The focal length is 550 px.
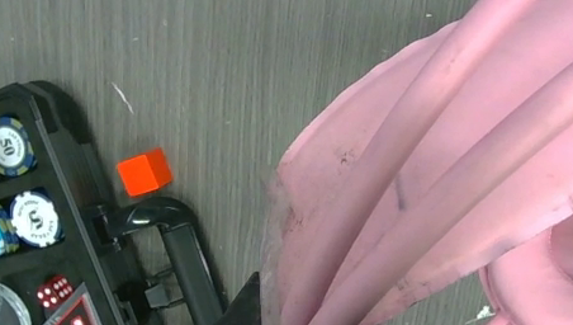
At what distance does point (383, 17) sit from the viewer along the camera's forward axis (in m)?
0.34

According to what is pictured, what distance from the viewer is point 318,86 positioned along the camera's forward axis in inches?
14.21

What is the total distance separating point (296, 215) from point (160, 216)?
291 millimetres

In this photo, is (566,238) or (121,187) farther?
(121,187)

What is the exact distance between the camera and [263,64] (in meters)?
0.37

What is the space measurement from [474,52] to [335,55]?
275mm

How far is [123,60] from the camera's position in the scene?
0.39 metres

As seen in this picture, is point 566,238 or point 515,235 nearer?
point 515,235

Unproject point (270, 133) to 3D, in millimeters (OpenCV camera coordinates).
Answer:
(-11, -19, 376)

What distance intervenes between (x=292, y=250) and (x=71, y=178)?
306 millimetres

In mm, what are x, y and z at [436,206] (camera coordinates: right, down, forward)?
(22, 7, 81)

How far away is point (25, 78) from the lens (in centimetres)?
41.5

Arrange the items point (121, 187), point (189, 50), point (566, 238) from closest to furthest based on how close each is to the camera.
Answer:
point (566, 238)
point (189, 50)
point (121, 187)

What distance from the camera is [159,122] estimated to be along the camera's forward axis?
0.40m

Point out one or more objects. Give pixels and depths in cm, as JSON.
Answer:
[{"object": "small orange cube", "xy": [145, 172], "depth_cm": 37.9}]

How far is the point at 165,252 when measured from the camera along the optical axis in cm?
40.3

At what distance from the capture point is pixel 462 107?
0.09 m

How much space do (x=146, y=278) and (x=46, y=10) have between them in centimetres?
20.3
